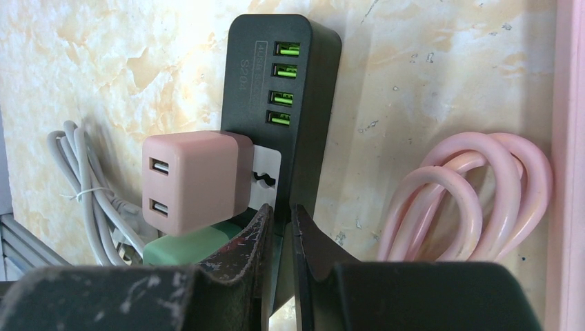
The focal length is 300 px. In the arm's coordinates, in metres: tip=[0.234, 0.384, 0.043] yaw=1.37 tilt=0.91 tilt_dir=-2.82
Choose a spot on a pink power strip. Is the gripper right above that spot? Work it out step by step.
Pink power strip: pixel (566, 263)
Where the gripper would land: (284, 208)
Error right in the picture ≈ 0.107 m
Error up in the picture ≈ -0.003 m
Picture right, in the arm's axes = (cos(yaw), sin(yaw)) = (cos(1.37), sin(1.37)) = (0.199, 0.980)
Picture up, in the arm's axes = (-sin(yaw), cos(yaw)) = (-0.980, 0.199)
Move = error right × picture right + error up × picture up = 0.107 × (0.199, 0.980) + (-0.003) × (-0.980, 0.199) = (0.024, 0.104) m
New position = tip + move = (0.234, 0.384) + (0.024, 0.104) = (0.258, 0.488) m
Distance to move = √(0.024² + 0.104²) = 0.107 m
Lined up (within 0.02 m)? 0.107 ≥ 0.02, so no
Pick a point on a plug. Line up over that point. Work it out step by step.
Plug: pixel (196, 162)
Where the gripper would land: (284, 208)
Error right in the picture ≈ -0.016 m
Error up in the picture ≈ 0.025 m
Picture right, in the arm's axes = (cos(yaw), sin(yaw)) = (cos(1.37), sin(1.37)) = (0.199, 0.980)
Picture up, in the arm's axes = (-sin(yaw), cos(yaw)) = (-0.980, 0.199)
Move = error right × picture right + error up × picture up = -0.016 × (0.199, 0.980) + 0.025 × (-0.980, 0.199) = (-0.028, -0.011) m
New position = tip + move = (0.234, 0.384) + (-0.028, -0.011) = (0.206, 0.373) m
Distance to move = √((-0.028)² + (-0.011)²) = 0.030 m
Lined up before the move (within 0.02 m)? 0.030 ≥ 0.02, so no
